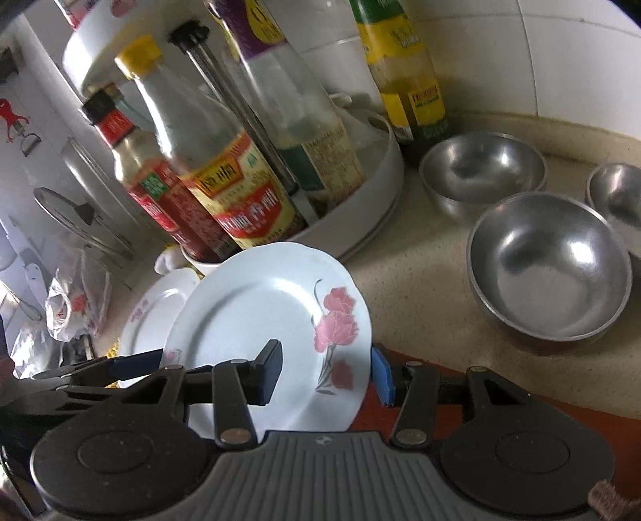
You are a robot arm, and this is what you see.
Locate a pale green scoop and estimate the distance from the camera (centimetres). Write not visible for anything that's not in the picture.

not visible

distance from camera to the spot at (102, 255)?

42 cm.

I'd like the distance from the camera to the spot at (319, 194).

24 cm.

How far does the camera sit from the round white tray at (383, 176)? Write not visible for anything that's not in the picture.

26 cm.

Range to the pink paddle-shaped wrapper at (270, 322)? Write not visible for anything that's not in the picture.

not visible

